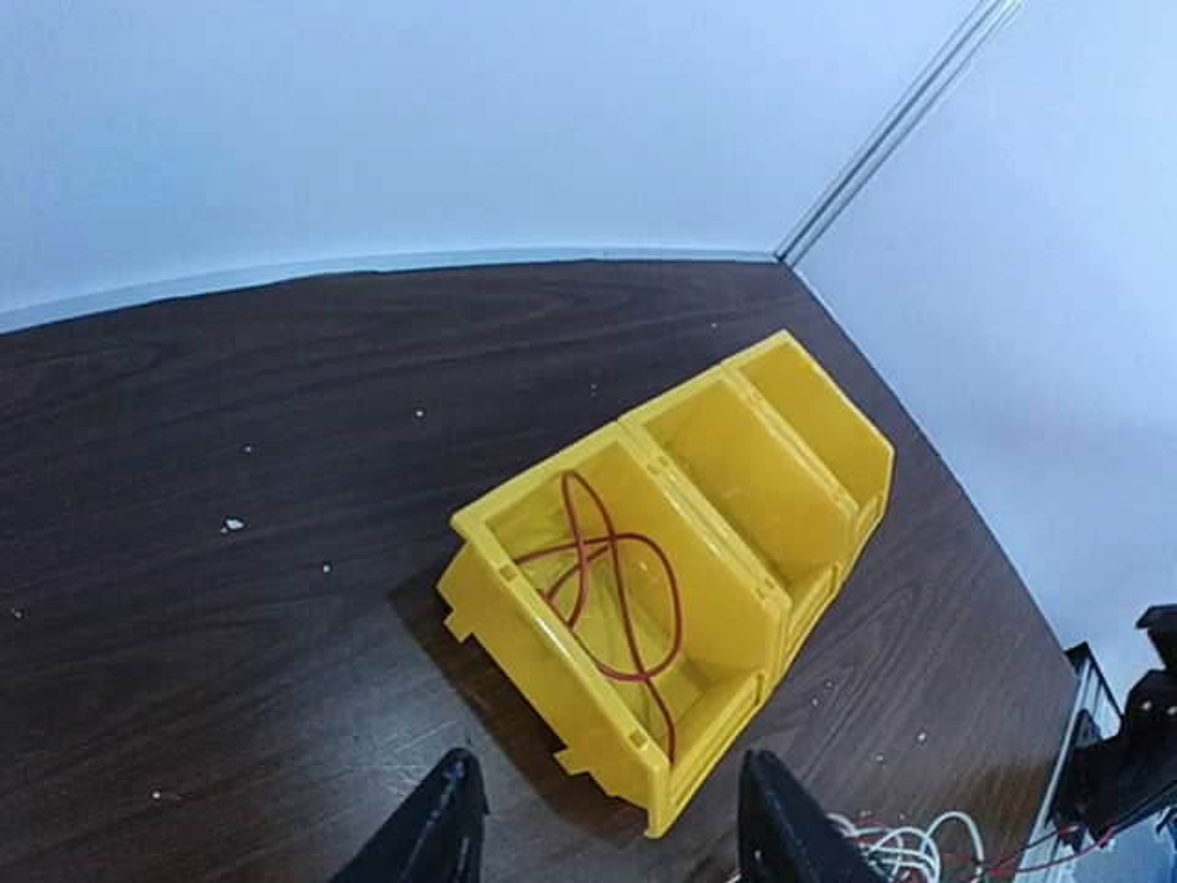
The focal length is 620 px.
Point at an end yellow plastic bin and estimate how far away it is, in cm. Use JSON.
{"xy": [611, 727], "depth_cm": 24.0}
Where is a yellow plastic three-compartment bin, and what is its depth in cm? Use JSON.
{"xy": [754, 470], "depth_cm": 42.9}
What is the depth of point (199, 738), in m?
0.217
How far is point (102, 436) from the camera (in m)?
0.264
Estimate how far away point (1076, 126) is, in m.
0.518
